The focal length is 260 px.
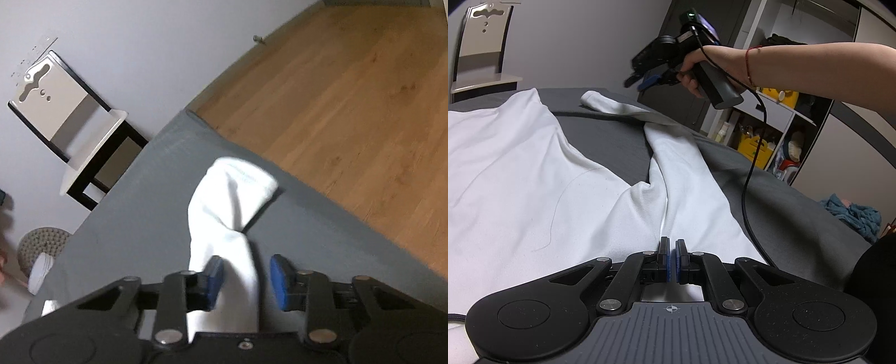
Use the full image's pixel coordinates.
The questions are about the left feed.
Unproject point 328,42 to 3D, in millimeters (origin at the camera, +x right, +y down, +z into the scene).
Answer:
(590, -835, 1305)

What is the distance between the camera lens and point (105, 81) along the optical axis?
1311 millimetres

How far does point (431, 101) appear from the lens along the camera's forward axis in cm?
69.4

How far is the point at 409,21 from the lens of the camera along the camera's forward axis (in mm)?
1009

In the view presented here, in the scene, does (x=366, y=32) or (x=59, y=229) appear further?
(x=59, y=229)

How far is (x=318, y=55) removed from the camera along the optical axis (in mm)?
1263

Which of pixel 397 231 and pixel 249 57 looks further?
pixel 249 57

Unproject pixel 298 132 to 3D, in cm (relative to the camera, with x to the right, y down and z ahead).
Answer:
(29.0, -19.8, 99.7)

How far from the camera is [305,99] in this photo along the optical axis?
3.587 feet

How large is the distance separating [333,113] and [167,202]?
88.7 cm

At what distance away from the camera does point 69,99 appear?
3.835 feet

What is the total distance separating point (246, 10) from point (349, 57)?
2.714ft

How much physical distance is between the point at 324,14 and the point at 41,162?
216.0 centimetres

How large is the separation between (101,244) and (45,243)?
1512 mm

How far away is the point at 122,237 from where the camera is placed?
27.0 centimetres

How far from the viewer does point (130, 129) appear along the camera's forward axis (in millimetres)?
1002

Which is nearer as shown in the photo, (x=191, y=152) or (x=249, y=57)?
(x=191, y=152)
